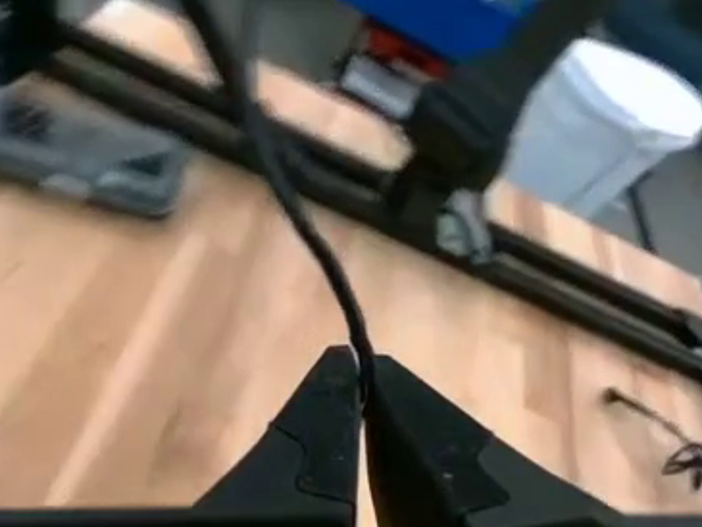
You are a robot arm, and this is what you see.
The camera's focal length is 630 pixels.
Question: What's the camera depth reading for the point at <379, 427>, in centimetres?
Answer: About 8.7 cm.

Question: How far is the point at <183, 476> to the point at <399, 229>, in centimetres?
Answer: About 30.2 cm.

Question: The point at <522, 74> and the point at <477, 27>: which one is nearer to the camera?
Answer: The point at <522, 74>.

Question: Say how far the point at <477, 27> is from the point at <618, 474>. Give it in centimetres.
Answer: About 155.9 cm.

